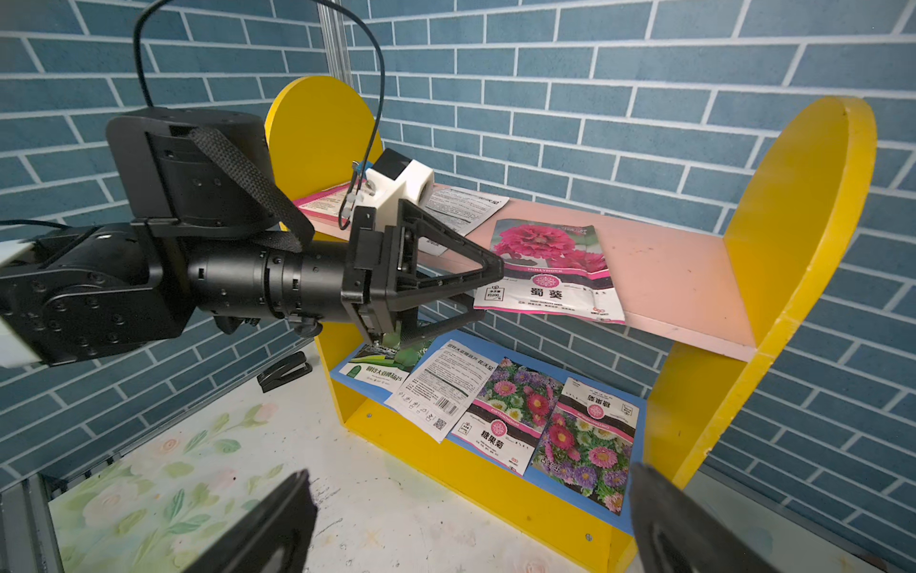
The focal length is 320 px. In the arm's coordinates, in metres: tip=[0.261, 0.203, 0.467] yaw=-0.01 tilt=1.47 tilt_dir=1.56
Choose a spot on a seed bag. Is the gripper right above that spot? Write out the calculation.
Seed bag: at (550, 267)
Going straight down, the gripper lands: below the image
Offset right in the image ≈ 0.082 m
Offset up in the image ≈ 0.215 m
Image right, in the arm's axes = (cos(yaw), sin(yaw)) = (cos(-0.01), sin(-0.01)) = (1.000, -0.010)
Image up, in the arm's axes = (-sin(yaw), cos(yaw)) = (0.010, 1.000)
Move = offset right · image right + offset up · image up = 0.082 · (1.000, -0.010) + 0.215 · (0.010, 1.000) = (0.084, 0.214) m
Target = tip + move = (0.261, 0.203) + (0.084, 0.214) = (0.345, 0.417) m
Distance to move = √(0.084² + 0.214²) = 0.230 m
Lined up (within 0.02 m)? 0.230 ≥ 0.02, so no
